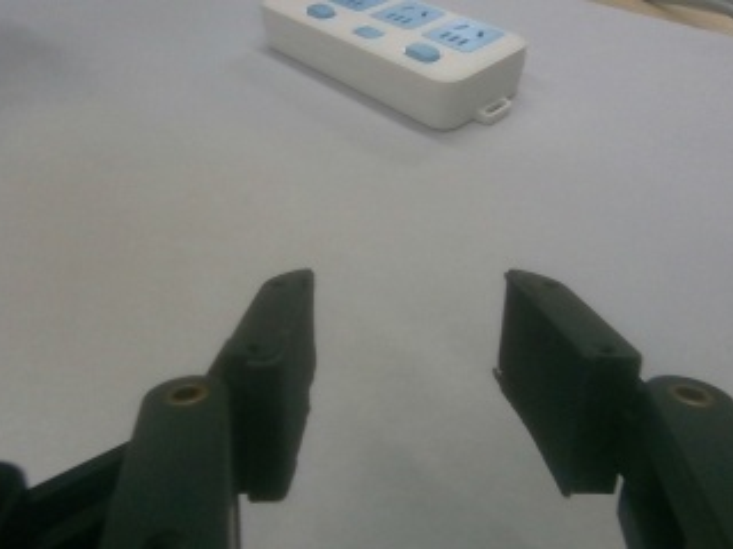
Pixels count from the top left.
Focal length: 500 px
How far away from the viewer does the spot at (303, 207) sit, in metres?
0.225 m
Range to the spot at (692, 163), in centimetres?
24.1 cm
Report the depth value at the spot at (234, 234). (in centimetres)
21.4 cm
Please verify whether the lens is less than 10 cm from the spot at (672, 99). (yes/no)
no
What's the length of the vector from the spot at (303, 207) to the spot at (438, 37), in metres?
0.130 m
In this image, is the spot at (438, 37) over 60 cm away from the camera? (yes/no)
no
